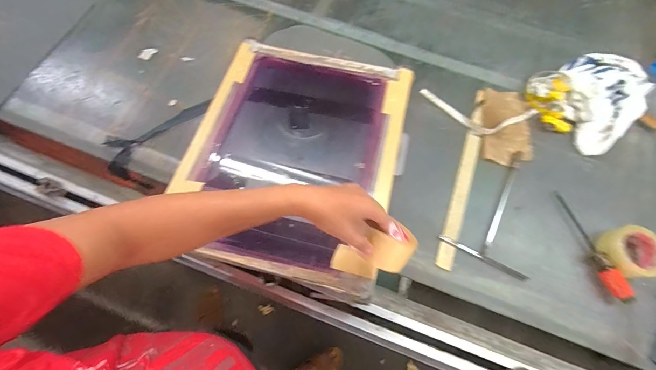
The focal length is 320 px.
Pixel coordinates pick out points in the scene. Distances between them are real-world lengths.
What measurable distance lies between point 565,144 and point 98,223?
0.927 meters

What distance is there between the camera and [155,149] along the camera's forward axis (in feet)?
2.388

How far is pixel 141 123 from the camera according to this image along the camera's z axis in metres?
0.752

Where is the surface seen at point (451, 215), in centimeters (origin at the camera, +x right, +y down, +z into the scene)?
(27.3, 6.7, 70.1)

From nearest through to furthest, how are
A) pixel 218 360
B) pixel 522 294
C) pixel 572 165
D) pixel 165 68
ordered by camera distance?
pixel 218 360 < pixel 522 294 < pixel 572 165 < pixel 165 68

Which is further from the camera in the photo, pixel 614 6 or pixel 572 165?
pixel 614 6

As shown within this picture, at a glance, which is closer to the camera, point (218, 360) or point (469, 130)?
point (218, 360)

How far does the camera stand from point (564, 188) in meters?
0.722

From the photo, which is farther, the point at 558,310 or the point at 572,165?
the point at 572,165

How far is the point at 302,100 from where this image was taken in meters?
0.738

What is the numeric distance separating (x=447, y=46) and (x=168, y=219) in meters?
0.836

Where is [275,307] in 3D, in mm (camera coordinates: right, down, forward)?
(-216, 502, 1306)

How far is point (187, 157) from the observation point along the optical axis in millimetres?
693

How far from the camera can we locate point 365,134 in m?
0.702

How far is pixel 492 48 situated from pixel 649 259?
1.977 feet

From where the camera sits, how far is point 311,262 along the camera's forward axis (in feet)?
1.933

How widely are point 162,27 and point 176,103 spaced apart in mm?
263

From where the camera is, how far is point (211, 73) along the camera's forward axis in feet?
2.625

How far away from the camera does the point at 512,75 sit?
2.754ft

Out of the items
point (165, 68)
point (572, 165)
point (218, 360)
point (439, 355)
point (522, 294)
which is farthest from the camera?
point (165, 68)

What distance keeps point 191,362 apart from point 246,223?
0.161 metres

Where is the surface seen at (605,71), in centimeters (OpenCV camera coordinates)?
(67.4, -27.5, 77.1)

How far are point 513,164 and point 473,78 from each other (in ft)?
0.841
